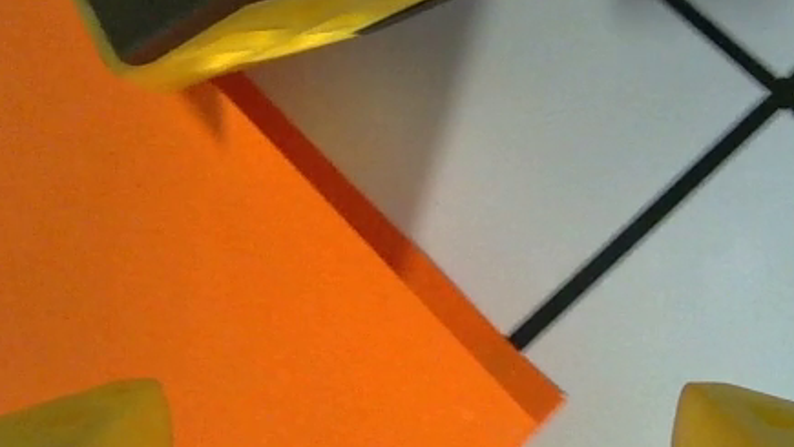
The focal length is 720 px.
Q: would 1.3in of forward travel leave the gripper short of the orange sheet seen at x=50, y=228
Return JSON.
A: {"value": true}
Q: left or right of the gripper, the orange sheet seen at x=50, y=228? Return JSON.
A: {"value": "left"}
